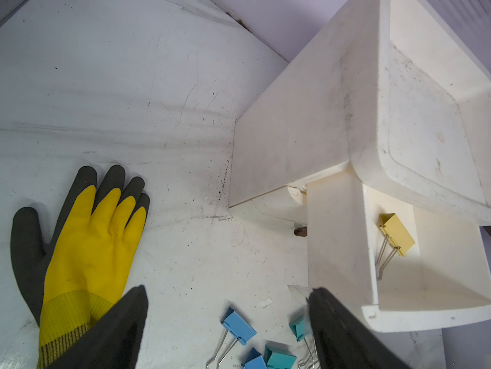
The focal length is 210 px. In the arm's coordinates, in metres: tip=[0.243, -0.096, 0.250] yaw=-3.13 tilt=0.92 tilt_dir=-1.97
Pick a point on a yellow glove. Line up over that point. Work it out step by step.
Yellow glove: pixel (87, 272)
Where the gripper would land: (154, 273)
Gap right in the picture ≈ -0.078 m
Gap up in the picture ≈ 0.004 m
Picture right, in the arm's axes = (cos(yaw), sin(yaw)) = (cos(-3.13), sin(-3.13)) = (-1.000, -0.012)
Picture up, in the arm's axes = (-sin(yaw), cos(yaw)) = (0.012, -1.000)
Move = gap right × picture right + gap up × picture up = -0.078 × (-1.000, -0.012) + 0.004 × (0.012, -1.000) = (0.078, -0.003) m
Goal = tip + move = (0.243, -0.096) + (0.078, -0.003) = (0.321, -0.099) m
Distance to move = √(0.078² + (-0.003)²) = 0.078 m
Already lined up (within 0.02 m)? 0.078 ≥ 0.02, so no
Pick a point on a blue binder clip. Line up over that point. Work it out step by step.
Blue binder clip: pixel (235, 324)
Where the gripper would land: (154, 273)
Gap right in the picture ≈ 0.123 m
Gap up in the picture ≈ -0.068 m
Picture right, in the arm's axes = (cos(yaw), sin(yaw)) = (cos(-3.13), sin(-3.13)) = (-1.000, -0.012)
Picture up, in the arm's axes = (-sin(yaw), cos(yaw)) = (0.012, -1.000)
Move = gap right × picture right + gap up × picture up = 0.123 × (-1.000, -0.012) + (-0.068) × (0.012, -1.000) = (-0.124, 0.067) m
Goal = tip + move = (0.243, -0.096) + (-0.124, 0.067) = (0.119, -0.029) m
Distance to move = √((-0.124)² + 0.067²) = 0.141 m
Already lined up (within 0.02 m)? 0.141 ≥ 0.02, so no
